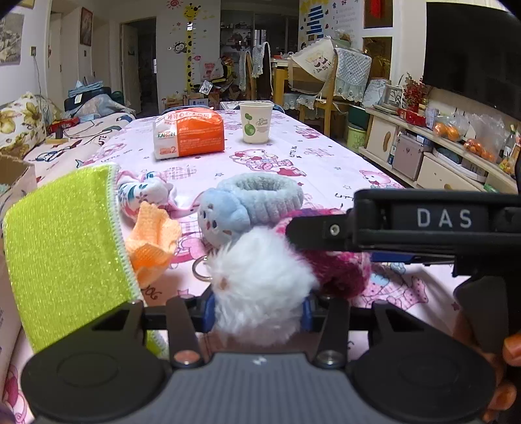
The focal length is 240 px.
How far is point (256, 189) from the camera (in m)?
0.18
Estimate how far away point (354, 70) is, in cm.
132.4
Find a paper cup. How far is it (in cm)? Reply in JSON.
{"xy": [256, 113], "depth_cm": 39.3}
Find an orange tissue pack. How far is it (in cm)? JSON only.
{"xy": [190, 131], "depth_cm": 34.0}
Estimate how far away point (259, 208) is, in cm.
17.0
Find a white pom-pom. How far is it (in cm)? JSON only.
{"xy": [261, 281], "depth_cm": 10.7}
